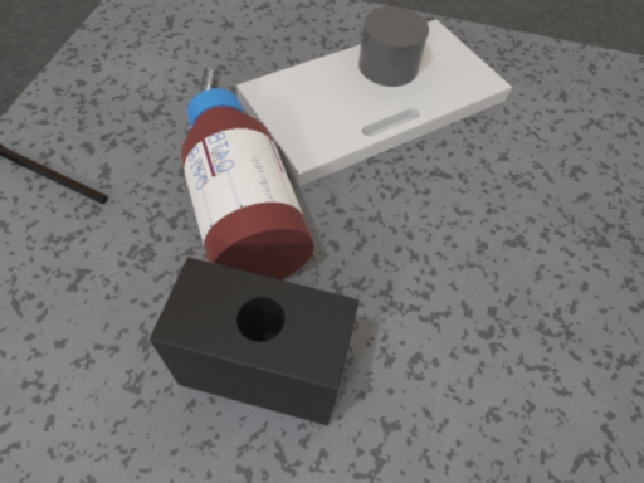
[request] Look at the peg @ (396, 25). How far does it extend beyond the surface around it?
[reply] 30 mm
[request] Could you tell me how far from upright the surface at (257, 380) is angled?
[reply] 0 degrees
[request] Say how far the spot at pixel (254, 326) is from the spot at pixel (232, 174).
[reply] 69 mm
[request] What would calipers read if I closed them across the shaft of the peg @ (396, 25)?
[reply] 40 mm
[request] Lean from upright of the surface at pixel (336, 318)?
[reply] 90 degrees
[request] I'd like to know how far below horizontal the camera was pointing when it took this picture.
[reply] 57 degrees
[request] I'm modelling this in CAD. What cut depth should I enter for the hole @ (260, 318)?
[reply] 32 mm
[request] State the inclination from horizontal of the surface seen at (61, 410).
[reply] 0 degrees
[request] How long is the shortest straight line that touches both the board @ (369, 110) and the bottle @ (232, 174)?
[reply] 10 mm
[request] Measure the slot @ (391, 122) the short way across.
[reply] 9 mm
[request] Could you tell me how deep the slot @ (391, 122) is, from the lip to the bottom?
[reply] 8 mm
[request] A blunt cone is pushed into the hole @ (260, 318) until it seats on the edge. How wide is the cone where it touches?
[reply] 17 mm
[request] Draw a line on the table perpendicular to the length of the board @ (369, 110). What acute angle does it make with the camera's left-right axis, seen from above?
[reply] 55 degrees
